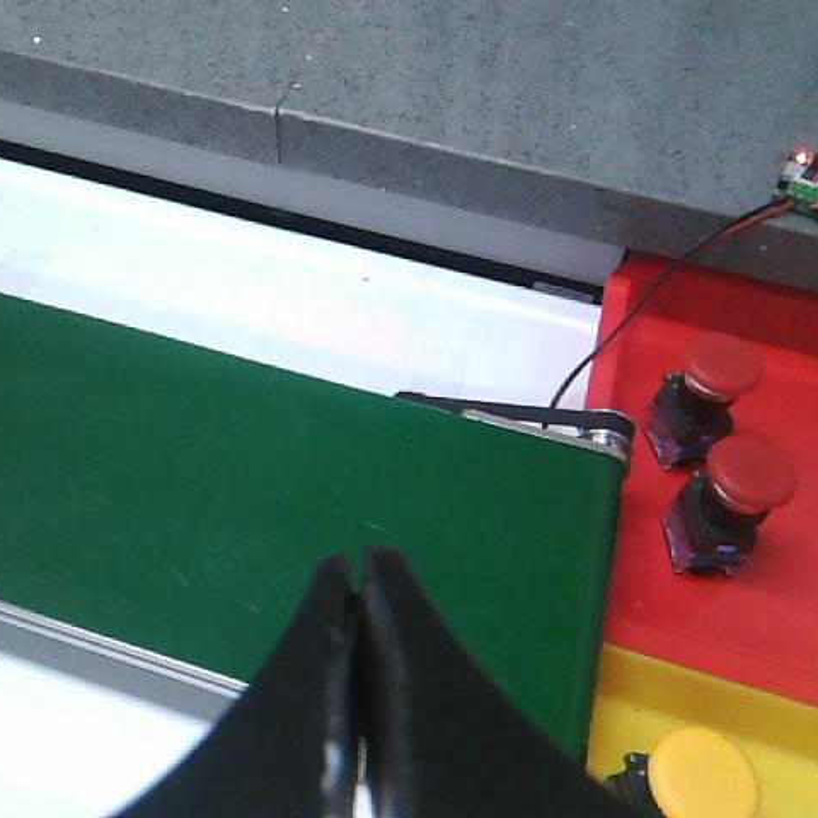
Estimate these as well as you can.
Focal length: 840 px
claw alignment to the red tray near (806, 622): 21.3 cm right and 17.6 cm down.
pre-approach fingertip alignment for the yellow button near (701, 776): 11.6 cm right and 15.7 cm down.
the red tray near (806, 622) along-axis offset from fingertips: 24.5 cm.
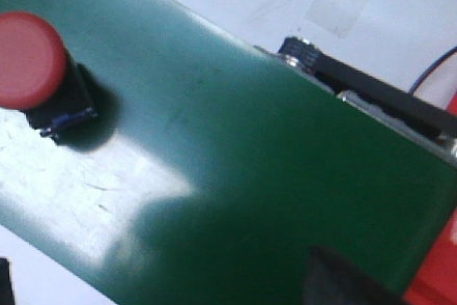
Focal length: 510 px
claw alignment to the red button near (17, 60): 5.1 cm left and 3.9 cm up.
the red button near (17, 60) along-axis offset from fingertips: 7.7 cm.
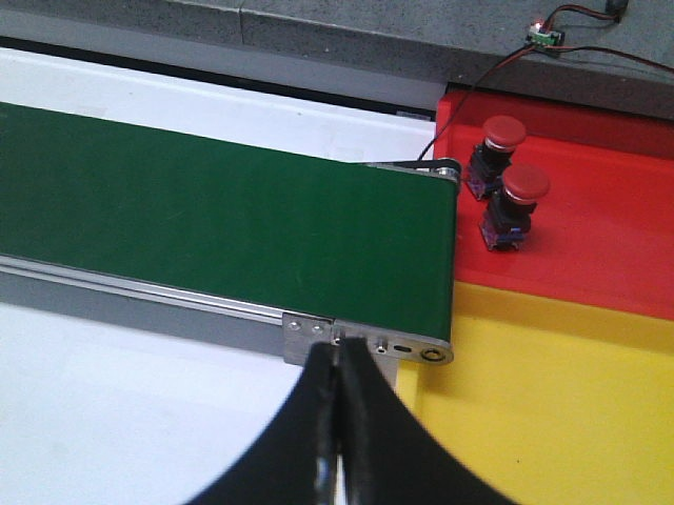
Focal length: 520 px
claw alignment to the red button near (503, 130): 14.4 cm right and 0.1 cm up.
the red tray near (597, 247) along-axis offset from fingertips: 35.0 cm.
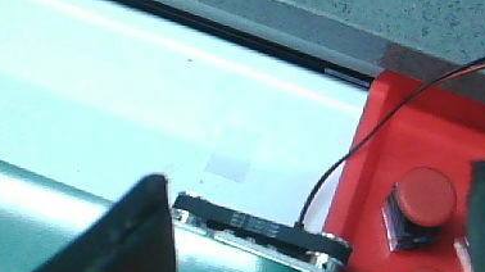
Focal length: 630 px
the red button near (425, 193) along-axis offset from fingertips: 23.8 cm.
